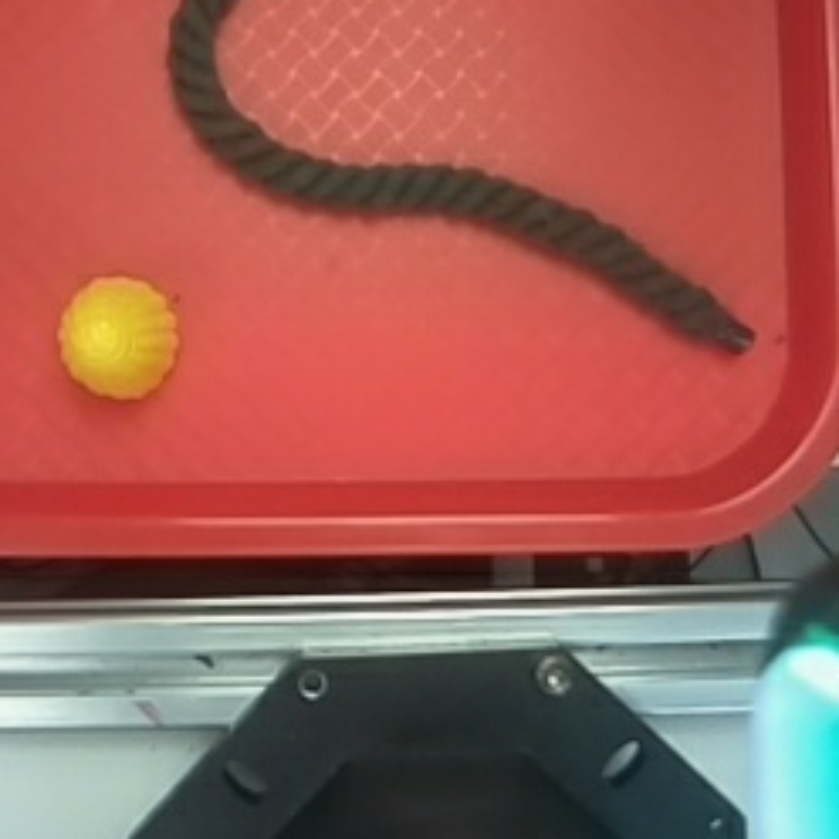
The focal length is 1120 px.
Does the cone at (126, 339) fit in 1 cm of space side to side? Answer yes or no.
no
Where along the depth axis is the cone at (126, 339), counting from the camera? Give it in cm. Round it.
roughly 27 cm
